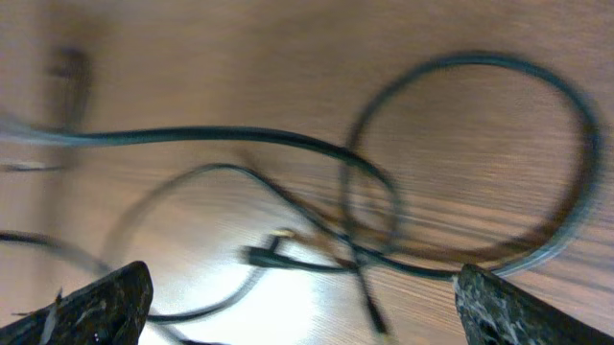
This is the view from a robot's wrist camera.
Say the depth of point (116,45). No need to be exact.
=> Roughly 0.47 m
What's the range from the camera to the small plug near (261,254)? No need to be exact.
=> Roughly 0.27 m
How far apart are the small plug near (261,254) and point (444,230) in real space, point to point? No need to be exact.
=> Roughly 0.16 m
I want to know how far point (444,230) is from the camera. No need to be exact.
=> Roughly 0.18 m
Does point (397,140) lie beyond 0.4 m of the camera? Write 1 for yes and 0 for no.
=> 0
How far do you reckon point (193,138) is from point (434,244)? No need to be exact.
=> Roughly 0.26 m
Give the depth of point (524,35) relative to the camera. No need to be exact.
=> Roughly 0.15 m
